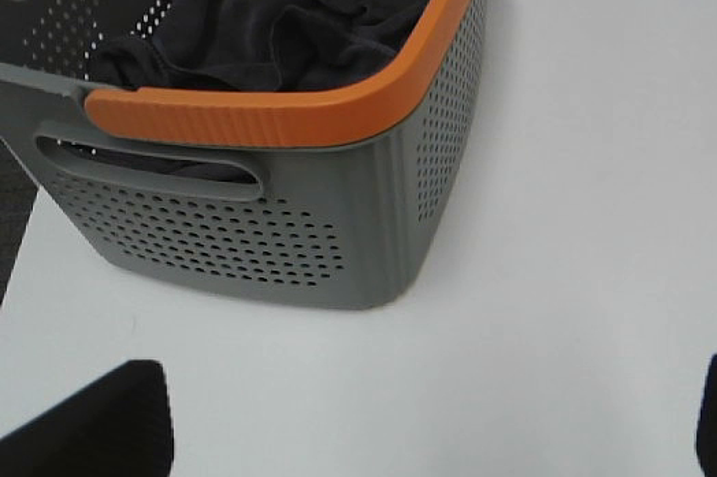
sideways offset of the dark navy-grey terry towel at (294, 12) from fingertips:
9 centimetres left
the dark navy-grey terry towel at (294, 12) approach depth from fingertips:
39 centimetres
